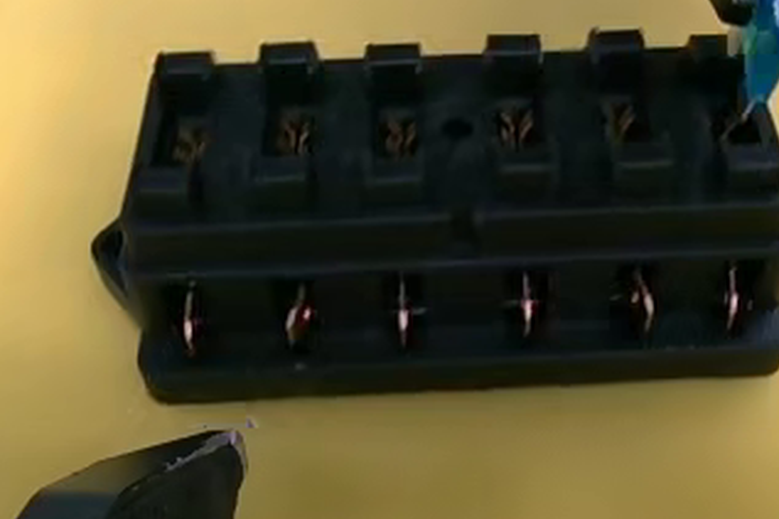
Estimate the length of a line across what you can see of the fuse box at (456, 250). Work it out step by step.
Real size ≈ 5.0 cm
Edge pixels: (447, 54), (464, 388)
Size in pixels = √((464 - 447)² + (388 - 54)²) = 334 px
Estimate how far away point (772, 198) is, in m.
0.127
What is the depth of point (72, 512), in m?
0.073
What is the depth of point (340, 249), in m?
0.129
